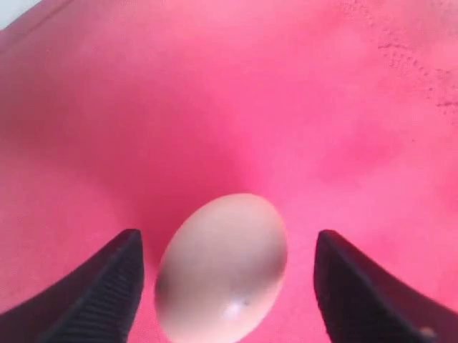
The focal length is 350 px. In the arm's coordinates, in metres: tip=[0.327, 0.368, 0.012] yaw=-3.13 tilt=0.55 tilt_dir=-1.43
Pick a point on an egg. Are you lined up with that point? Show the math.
Egg: pixel (222, 269)
Going straight down, the gripper lands at: (232, 255)
Gap right in the image: about -0.002 m
Gap up in the image: about -0.003 m
Image right, in the arm's axes = (cos(yaw), sin(yaw)) = (cos(-3.13), sin(-3.13)) = (-1.000, -0.012)
Image up, in the arm's axes = (-sin(yaw), cos(yaw)) = (0.012, -1.000)
Move = gap right * image right + gap up * image up = -0.002 * (-1.000, -0.012) + (-0.003) * (0.012, -1.000) = (0.002, 0.003) m
New position = tip + move = (0.327, 0.368) + (0.002, 0.003) = (0.329, 0.371) m
Distance to move = sqrt(0.002^2 + 0.003^2) = 0.004 m
Lined up (within 0.02 m)? 0.004 < 0.02, so yes
